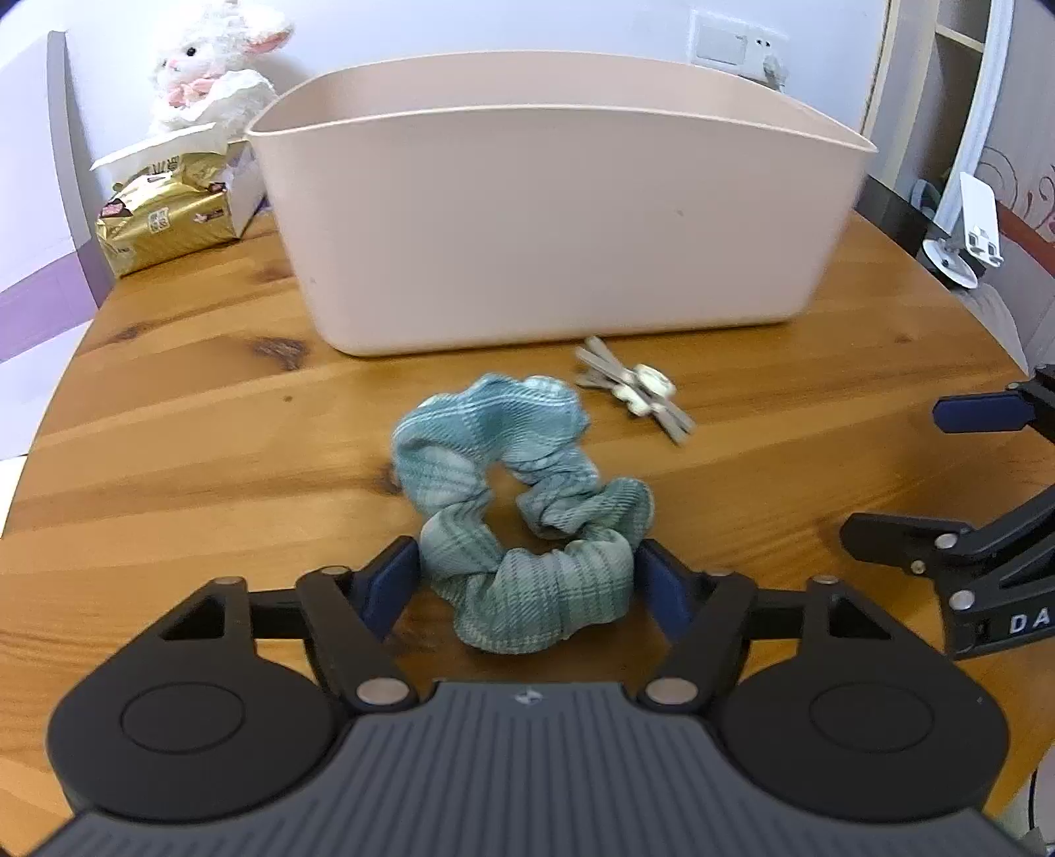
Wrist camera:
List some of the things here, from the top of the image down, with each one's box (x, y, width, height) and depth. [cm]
- white wall socket: [688, 11, 101, 72]; 47.6 cm
- beige plastic bin: [249, 51, 626, 304]; 15.9 cm
- gold tissue pack: [93, 125, 171, 152]; 28.7 cm

